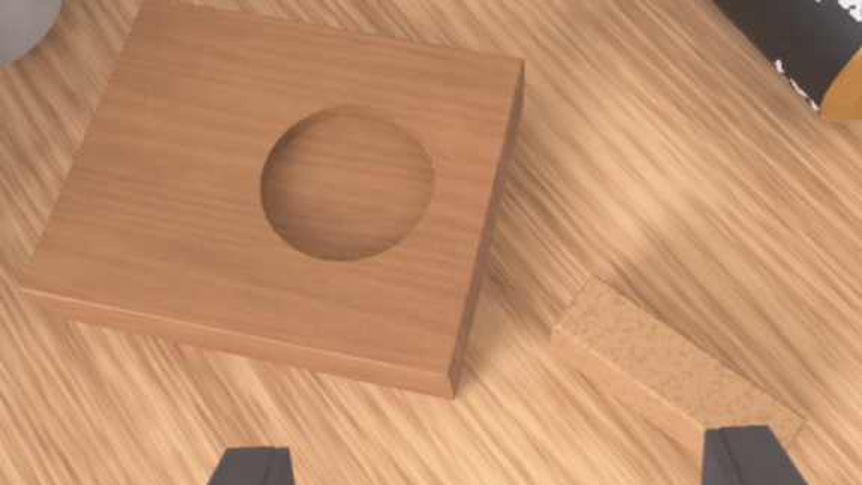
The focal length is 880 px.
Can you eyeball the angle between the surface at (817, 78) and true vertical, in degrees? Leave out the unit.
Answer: 0
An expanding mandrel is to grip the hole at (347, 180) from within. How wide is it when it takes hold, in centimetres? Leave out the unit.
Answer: 3.9
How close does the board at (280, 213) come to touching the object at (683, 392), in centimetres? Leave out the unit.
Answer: 1.8
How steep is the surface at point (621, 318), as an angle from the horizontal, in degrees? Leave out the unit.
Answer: 0
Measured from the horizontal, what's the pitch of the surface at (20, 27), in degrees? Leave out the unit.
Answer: 90
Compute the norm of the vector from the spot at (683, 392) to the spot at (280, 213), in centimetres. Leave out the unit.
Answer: 9.5
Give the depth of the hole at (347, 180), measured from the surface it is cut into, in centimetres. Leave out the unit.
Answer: 0.5
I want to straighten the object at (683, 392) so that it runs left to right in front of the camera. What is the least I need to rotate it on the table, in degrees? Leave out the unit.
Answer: 39
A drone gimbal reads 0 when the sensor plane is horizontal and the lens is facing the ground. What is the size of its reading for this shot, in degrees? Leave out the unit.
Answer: 24
